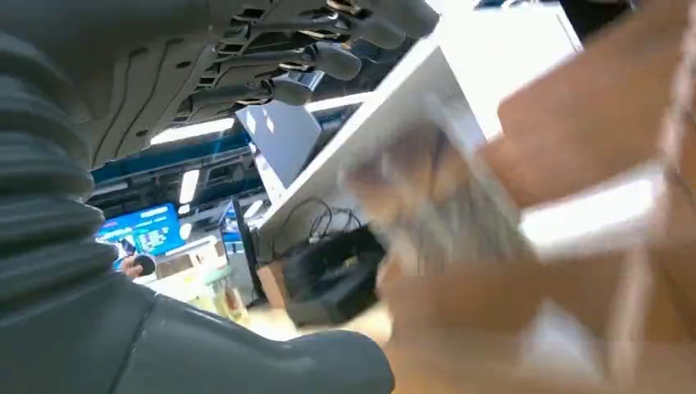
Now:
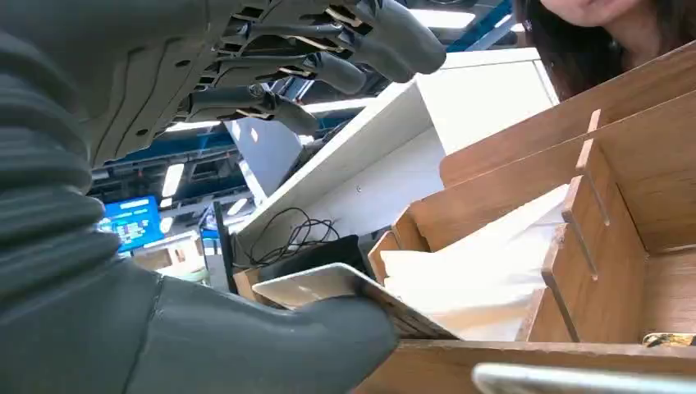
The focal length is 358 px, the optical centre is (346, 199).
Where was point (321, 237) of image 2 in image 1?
[342, 227]
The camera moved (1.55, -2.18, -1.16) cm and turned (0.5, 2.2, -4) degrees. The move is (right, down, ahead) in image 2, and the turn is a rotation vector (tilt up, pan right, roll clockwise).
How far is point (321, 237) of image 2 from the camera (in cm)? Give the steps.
In image 1: (342, 227)
Lens distortion: small
Without the rotation = (342, 227) rotated by (-0.5, -2.2, 4) degrees = (326, 229)
Parallax in y = 229 − 237 = -8 px, too small to triangulate
Estimated depth ≈ 90.3 cm
